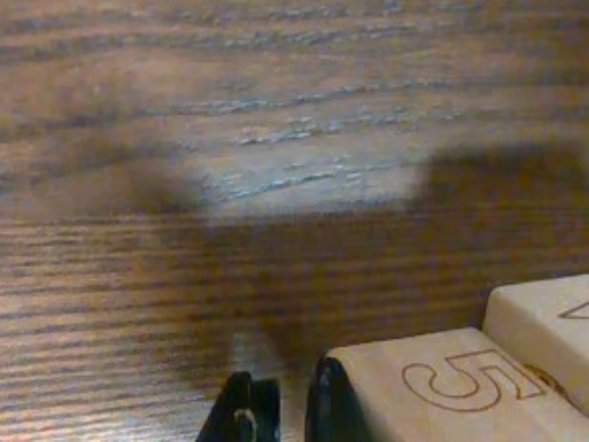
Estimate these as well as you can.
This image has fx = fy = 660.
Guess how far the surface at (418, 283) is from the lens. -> 0.108 m
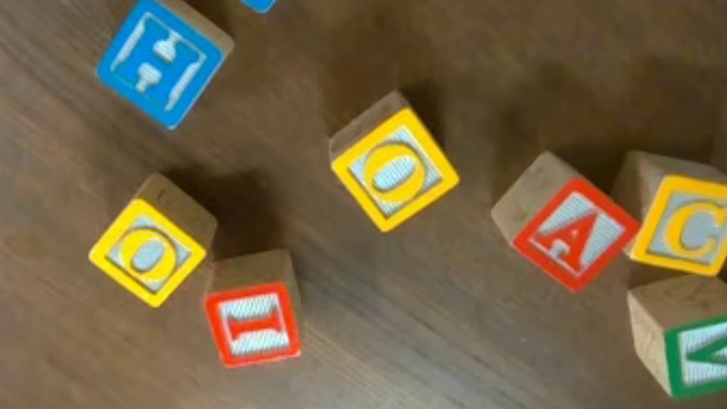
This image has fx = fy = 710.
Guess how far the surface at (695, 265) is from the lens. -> 0.243 m
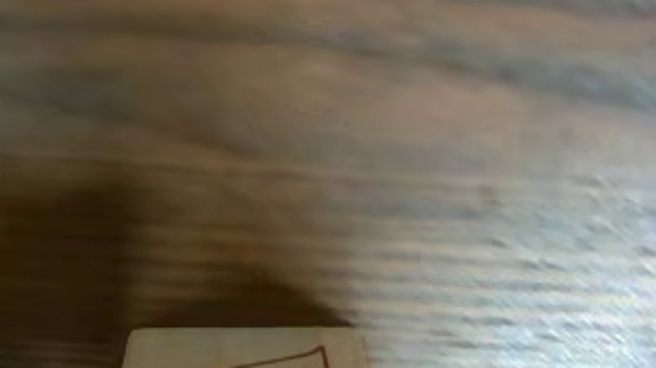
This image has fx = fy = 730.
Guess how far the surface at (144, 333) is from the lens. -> 0.091 m
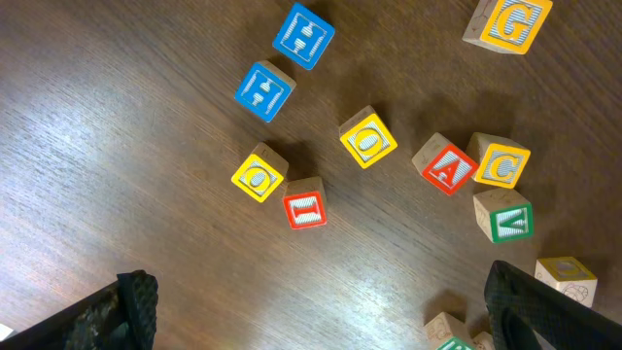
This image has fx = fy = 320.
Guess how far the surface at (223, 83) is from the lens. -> 0.243 m
